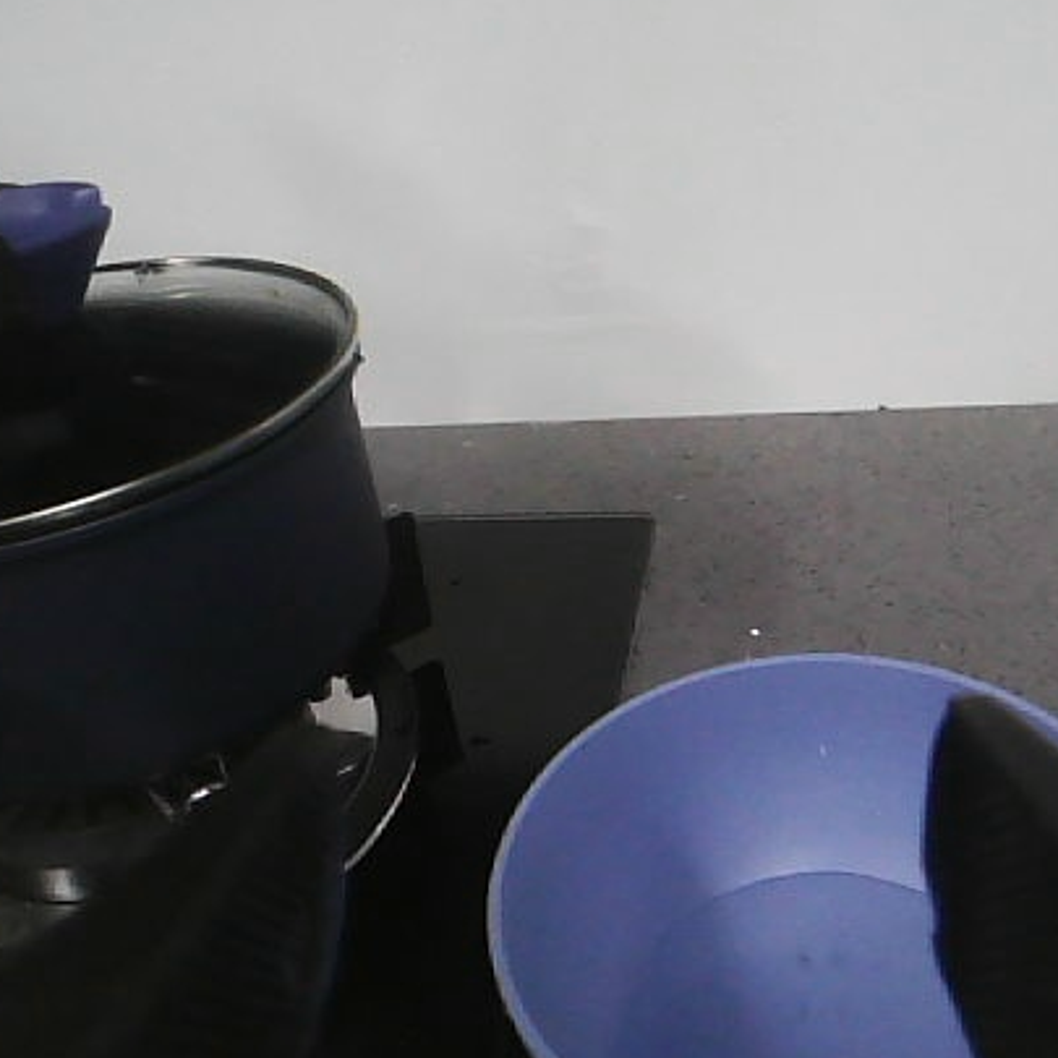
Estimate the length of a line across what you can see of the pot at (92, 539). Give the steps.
True size ≈ 12.8 cm
Edge pixels: (50, 329), (109, 785)
Size in pixels = √((109 − 50)² + (785 − 329)²) = 460 px
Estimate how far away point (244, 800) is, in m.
0.10
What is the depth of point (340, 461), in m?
0.36
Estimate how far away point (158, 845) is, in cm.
9.0
